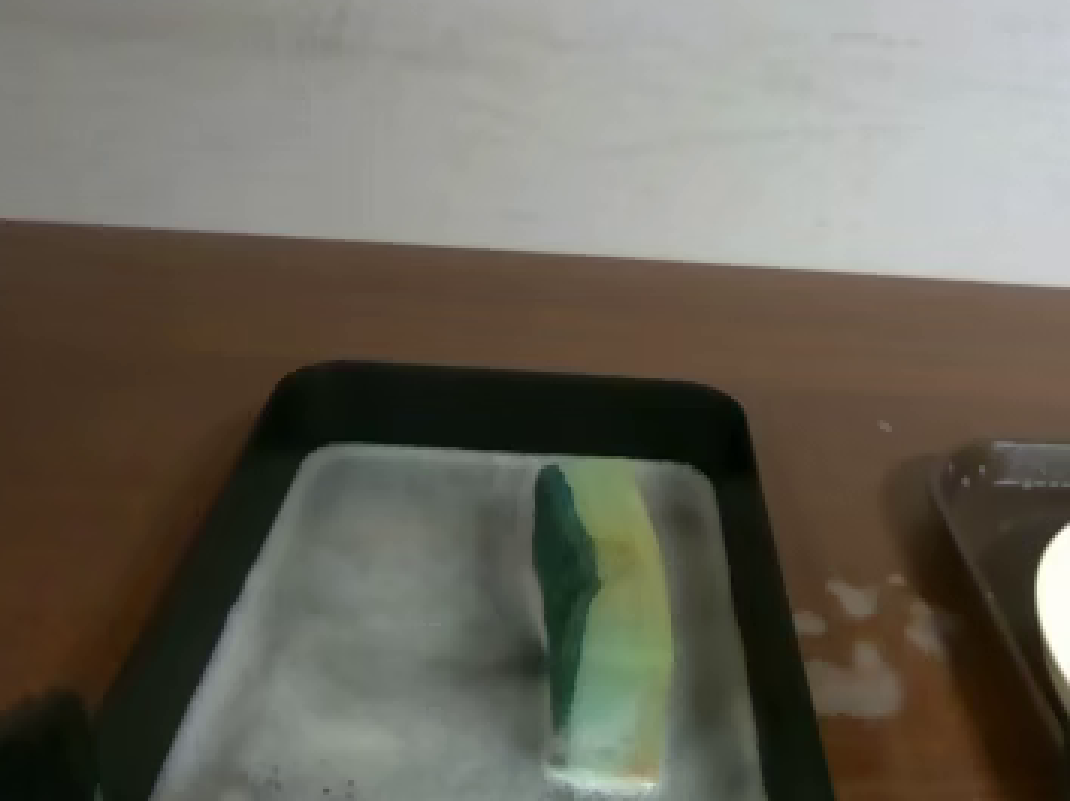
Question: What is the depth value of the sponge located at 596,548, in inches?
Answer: About 11.7 in from the camera.

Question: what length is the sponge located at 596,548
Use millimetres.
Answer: Maybe 103 mm.

